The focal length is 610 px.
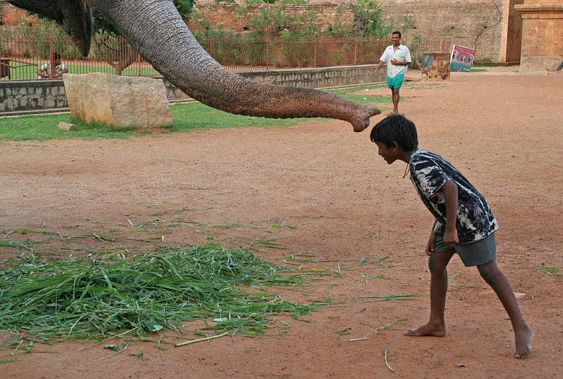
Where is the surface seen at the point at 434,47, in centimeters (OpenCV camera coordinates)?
(921, -855, 3675)

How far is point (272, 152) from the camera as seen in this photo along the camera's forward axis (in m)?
10.0

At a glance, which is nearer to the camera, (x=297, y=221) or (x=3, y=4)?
(x=297, y=221)

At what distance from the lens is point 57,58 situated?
1608 centimetres

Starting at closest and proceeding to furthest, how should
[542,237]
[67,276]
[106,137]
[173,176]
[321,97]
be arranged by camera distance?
[321,97] < [67,276] < [542,237] < [173,176] < [106,137]

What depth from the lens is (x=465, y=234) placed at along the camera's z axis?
10.8 feet

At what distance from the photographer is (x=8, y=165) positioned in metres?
8.81

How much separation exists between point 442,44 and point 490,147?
27.1m

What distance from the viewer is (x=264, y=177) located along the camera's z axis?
26.5 feet

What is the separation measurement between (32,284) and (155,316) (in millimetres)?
955

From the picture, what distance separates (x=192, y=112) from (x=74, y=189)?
8.53m

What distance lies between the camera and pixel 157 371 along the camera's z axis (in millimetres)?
3004

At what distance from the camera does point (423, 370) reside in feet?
10.1

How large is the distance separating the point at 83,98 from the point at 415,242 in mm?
9128

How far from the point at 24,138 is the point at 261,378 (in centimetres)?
950

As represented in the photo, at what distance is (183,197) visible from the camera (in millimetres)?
6973

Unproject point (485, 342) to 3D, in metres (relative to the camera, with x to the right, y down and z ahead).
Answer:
(1.14, 0.86, 3.42)

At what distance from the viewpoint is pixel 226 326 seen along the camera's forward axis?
3.56 m

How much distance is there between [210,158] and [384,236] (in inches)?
174

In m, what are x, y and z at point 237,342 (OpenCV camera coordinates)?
(-0.24, 0.85, 3.38)

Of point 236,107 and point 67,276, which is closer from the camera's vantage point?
point 236,107

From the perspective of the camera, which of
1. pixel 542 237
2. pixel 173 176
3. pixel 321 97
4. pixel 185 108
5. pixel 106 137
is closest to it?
pixel 321 97

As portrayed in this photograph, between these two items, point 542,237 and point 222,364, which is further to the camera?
point 542,237
